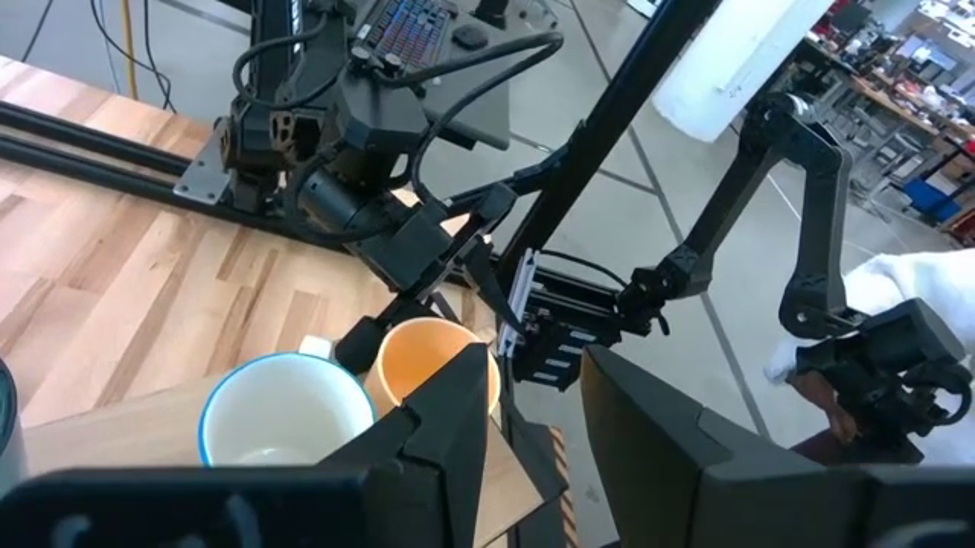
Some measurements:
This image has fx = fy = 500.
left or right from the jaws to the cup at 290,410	left
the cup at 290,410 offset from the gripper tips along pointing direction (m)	0.148
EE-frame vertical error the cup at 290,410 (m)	down 0.115
